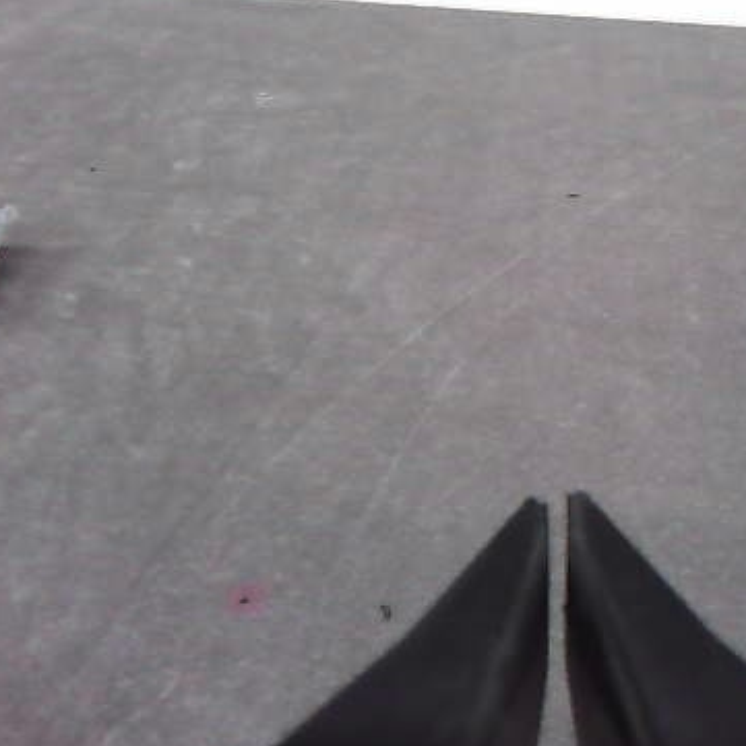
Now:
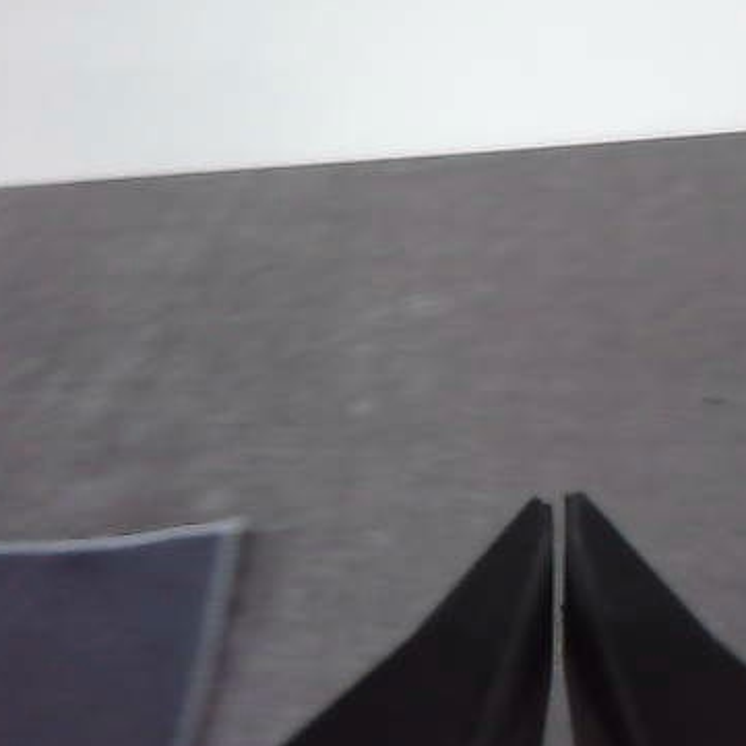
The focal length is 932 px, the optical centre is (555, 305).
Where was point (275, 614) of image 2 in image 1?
[40, 311]
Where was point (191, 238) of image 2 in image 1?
[16, 26]
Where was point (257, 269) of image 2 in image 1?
[87, 55]
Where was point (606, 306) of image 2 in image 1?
[471, 120]
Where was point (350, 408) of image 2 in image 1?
[170, 163]
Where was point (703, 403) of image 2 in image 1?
[563, 196]
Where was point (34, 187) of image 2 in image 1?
out of view
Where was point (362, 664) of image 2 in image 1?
[137, 356]
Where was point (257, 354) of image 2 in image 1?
[70, 114]
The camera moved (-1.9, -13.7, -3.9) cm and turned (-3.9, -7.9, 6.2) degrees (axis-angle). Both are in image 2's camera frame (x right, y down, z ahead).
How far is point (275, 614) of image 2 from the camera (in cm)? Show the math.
Match in image 1: (40, 311)
Lens distortion: small
With the camera's turn undone = (40, 311) rotated by (3.9, 7.9, -6.2) degrees = (197, 295)
Disparity in y = 295 - 614 = -319 px
Pixels from centre = 295 - 305 = -10 px
Depth = (focal length · move down - pixels from centre · move ahead) / disparity = (932 · (-13.7) - (-10) · (-3.9)) / (-319) = (-12768.4 - 39) / (-319) = -12807.4 / (-319) = 40.1 cm
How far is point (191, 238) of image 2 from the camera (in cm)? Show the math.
Match in image 1: (16, 26)
Lens distortion: small
With the camera's turn undone = (16, 26) rotated by (3.9, 7.9, -6.2) degrees = (139, 28)
Disparity in y = 28 - 238 = -210 px
Pixels from centre = 28 - 305 = -277 px
Depth = (focal length · move down - pixels from centre · move ahead) / disparity = (932 · (-13.7) - (-277) · (-3.9)) / (-210) = (-12768.4 - 1080.3) / (-210) = -13848.7 / (-210) = 65.9 cm
